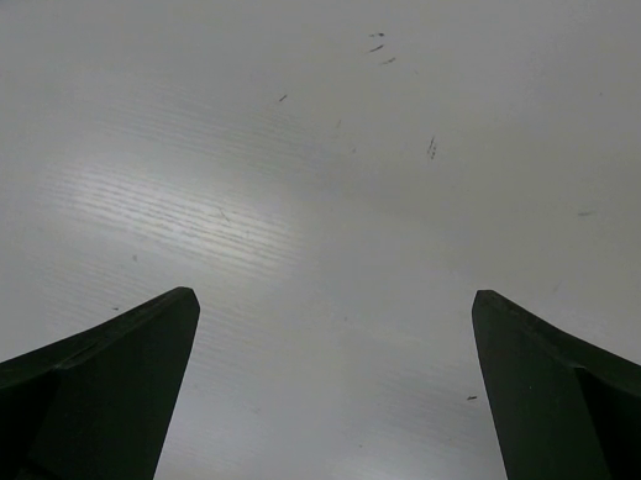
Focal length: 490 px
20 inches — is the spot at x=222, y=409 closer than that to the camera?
Yes

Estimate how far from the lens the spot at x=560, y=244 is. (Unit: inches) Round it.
13 inches

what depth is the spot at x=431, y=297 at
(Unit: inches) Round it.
13 inches

